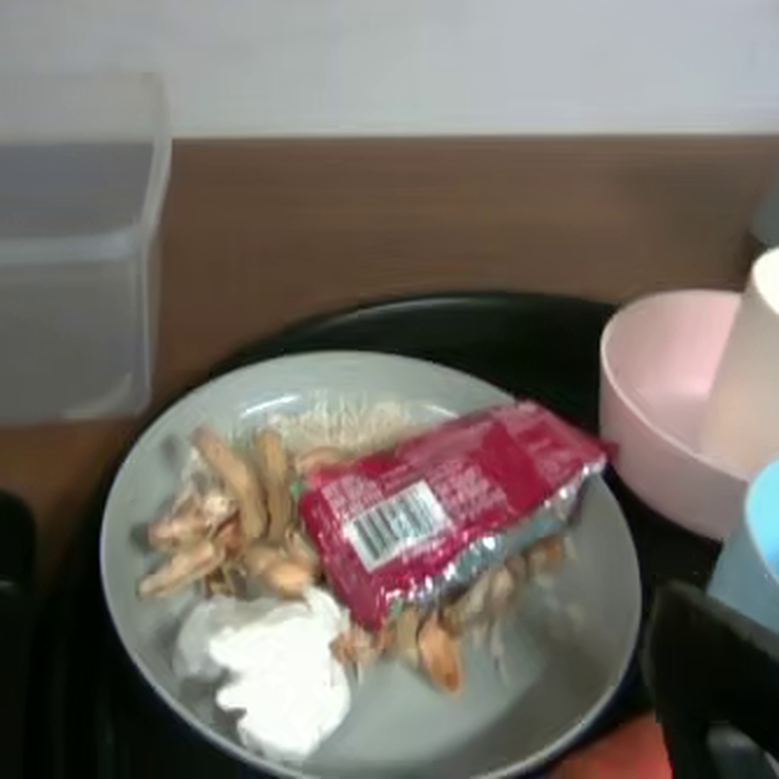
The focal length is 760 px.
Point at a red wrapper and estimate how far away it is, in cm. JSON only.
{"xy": [419, 512], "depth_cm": 24.7}
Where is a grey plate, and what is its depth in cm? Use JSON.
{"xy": [415, 731], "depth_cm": 22.5}
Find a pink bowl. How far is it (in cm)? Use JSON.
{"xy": [663, 340], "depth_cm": 33.1}
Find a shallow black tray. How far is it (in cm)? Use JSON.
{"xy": [519, 338], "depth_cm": 38.1}
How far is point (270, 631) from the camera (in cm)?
22.1
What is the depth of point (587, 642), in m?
0.247
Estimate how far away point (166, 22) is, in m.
0.536
